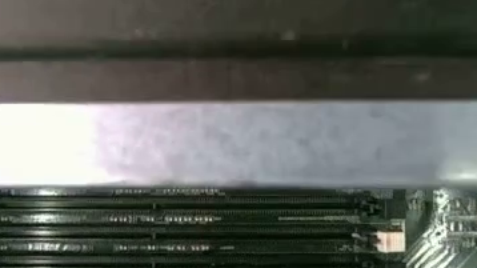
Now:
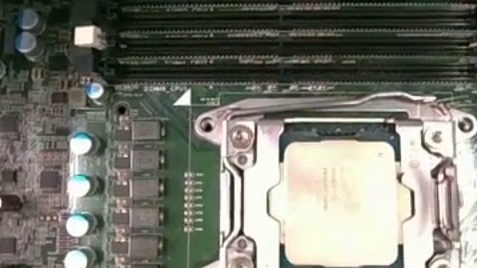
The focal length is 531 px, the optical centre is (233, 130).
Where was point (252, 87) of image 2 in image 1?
out of view
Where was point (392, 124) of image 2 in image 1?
out of view
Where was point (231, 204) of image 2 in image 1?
out of view
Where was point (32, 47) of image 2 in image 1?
out of view
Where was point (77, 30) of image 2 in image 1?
out of view
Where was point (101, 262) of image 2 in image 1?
out of view
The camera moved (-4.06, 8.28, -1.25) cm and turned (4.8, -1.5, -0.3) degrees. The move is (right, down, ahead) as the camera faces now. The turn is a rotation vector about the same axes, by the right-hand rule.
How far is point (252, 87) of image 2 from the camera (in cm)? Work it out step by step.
Match in image 1: out of view, so can't triangulate
Estimated depth ~ 19.7 cm
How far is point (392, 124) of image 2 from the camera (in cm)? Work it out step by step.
Match in image 1: out of view, so can't triangulate
Estimated depth ~ 18.9 cm
